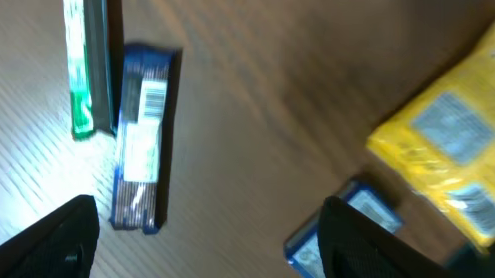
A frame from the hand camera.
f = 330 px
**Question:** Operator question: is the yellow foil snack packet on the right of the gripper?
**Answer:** yep

